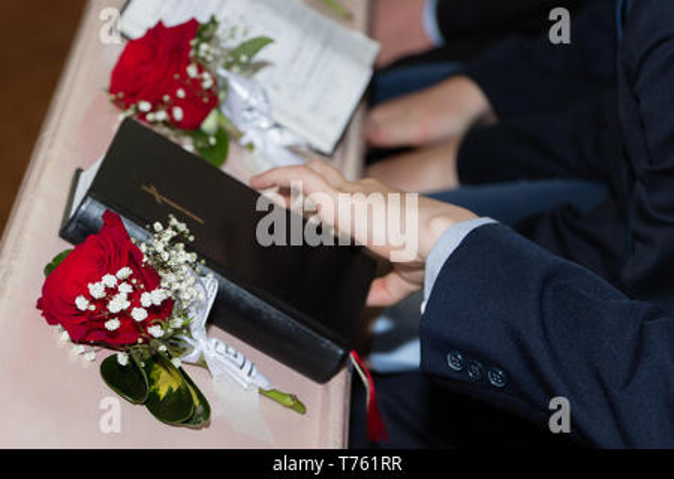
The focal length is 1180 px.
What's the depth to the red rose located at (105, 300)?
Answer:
66 cm
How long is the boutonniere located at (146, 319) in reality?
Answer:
16 cm
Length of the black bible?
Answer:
19 cm
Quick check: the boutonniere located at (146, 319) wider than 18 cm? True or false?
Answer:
false
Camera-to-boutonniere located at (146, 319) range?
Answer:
67 cm
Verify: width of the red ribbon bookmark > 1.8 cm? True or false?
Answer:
false
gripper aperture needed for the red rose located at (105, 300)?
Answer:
7 cm
